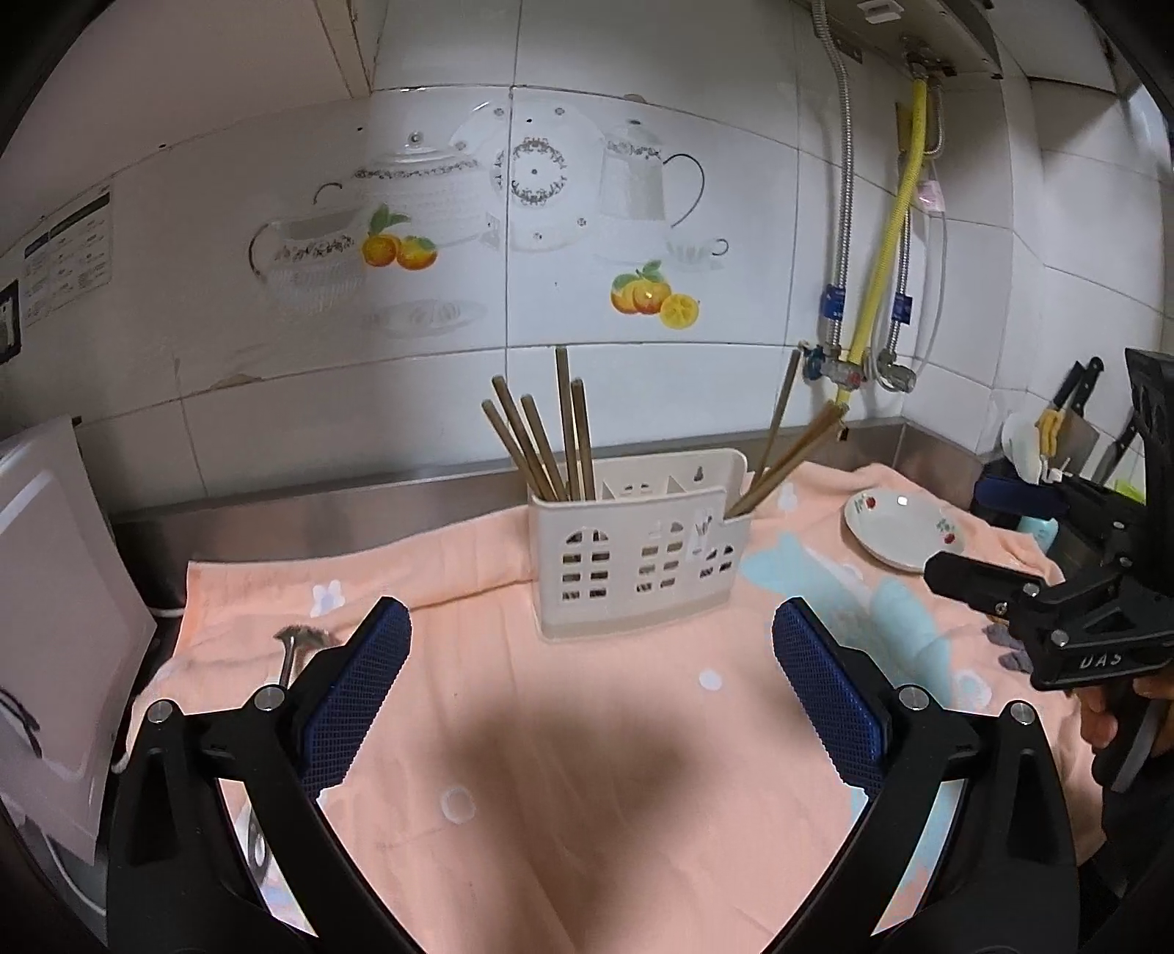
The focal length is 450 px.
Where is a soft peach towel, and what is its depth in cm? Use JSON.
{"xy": [646, 793], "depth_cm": 24.5}
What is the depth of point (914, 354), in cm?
59.2
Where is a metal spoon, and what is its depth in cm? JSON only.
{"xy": [291, 637], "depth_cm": 29.3}
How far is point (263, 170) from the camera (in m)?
0.236
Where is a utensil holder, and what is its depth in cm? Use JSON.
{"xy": [654, 551], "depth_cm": 35.0}
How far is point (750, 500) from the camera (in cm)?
35.2
